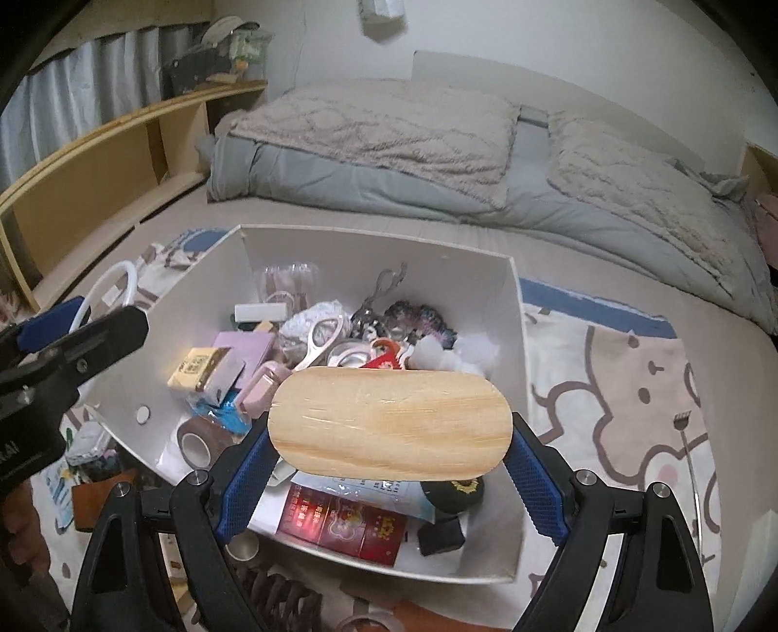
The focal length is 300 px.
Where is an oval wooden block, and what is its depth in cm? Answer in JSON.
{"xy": [389, 418], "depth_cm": 9.5}
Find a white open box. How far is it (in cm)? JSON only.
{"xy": [379, 237], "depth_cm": 28.0}
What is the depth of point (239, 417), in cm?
20.5
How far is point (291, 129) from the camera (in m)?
0.55
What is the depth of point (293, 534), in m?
0.17
